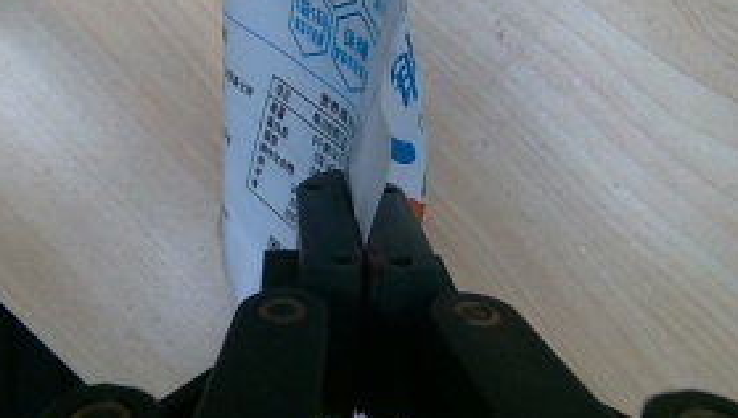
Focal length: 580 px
Is point (310, 149) nearer the camera than the white pouch at (321, 56) is? no
How far away does point (387, 218) sit from the point where this was shot? 0.097 metres
What's the straight distance from the white pouch at (321, 56) over to point (6, 361)? 0.273 metres
Which has the larger depth value, point (720, 337) or point (350, 406)? point (720, 337)
